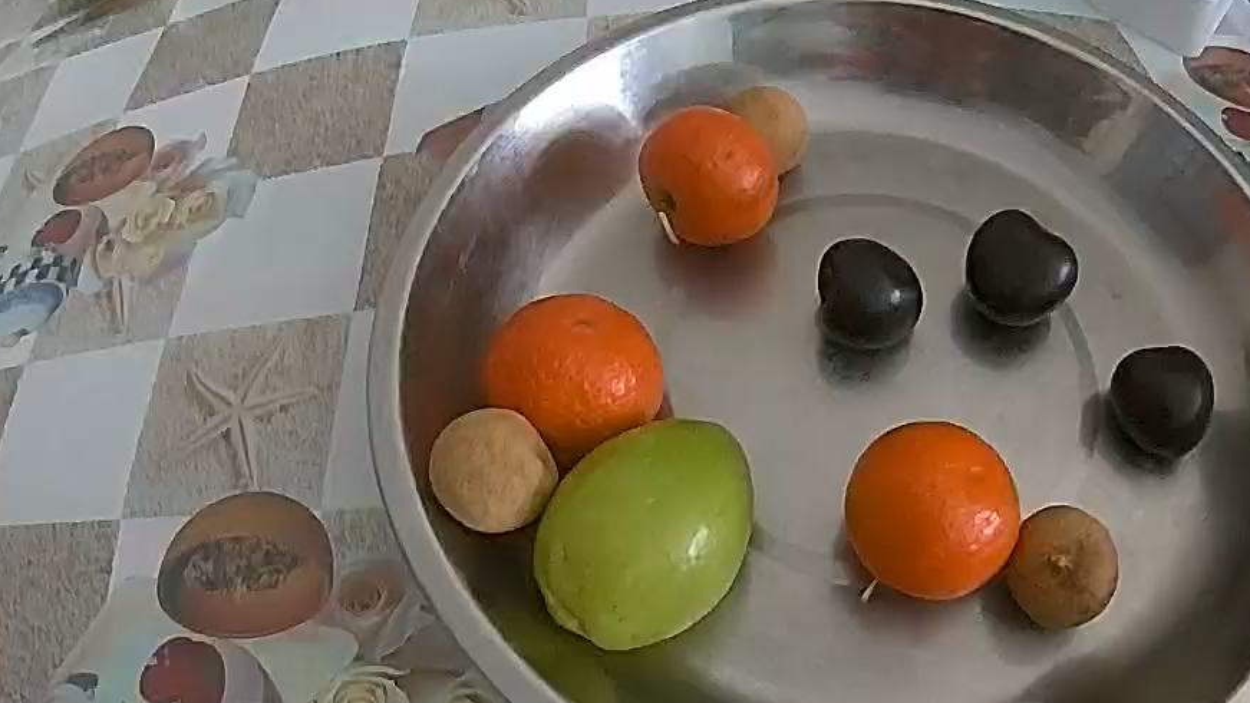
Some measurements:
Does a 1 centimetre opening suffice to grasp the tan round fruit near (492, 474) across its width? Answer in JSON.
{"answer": false}
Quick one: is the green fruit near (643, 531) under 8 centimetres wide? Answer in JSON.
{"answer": true}
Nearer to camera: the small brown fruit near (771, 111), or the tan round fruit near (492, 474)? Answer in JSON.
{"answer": "tan round fruit"}
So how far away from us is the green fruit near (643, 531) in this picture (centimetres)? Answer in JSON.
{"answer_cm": 16.1}
